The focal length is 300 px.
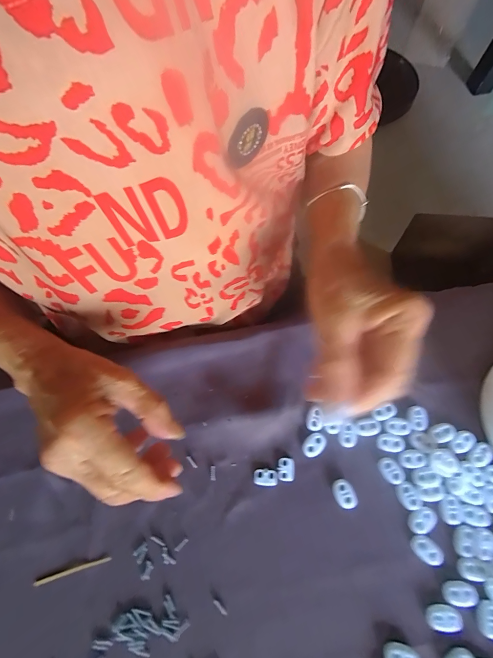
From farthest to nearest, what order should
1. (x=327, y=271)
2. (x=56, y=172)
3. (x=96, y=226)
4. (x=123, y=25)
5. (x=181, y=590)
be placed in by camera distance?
(x=181, y=590)
(x=327, y=271)
(x=96, y=226)
(x=56, y=172)
(x=123, y=25)

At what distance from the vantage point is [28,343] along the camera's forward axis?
0.719 feet

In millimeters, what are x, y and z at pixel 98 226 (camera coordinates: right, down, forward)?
(-92, -64, 191)

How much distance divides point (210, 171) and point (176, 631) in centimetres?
32.9

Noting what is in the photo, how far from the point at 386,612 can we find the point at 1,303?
0.391 meters

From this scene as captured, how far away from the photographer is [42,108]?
13.4 cm

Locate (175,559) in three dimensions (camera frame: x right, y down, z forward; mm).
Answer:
(-58, 187, 244)

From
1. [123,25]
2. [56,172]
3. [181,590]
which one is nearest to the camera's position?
[123,25]

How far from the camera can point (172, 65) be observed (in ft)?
0.473

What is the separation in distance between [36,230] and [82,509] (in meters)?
0.227

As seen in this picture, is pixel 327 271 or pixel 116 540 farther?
pixel 116 540

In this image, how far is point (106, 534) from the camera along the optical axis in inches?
9.87

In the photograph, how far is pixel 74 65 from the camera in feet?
0.416

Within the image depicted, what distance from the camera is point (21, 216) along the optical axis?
0.173 metres

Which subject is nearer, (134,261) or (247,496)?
(134,261)

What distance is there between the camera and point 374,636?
226 mm

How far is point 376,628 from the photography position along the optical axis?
22.8 cm

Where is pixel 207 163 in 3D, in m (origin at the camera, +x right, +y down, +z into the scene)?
(-0.023, -0.100, 0.183)

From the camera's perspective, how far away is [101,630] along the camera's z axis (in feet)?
0.743

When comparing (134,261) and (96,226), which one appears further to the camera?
(134,261)

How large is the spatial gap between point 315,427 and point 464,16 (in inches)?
91.25

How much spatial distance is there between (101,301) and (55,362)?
6.1 cm

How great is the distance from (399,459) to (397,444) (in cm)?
1.2
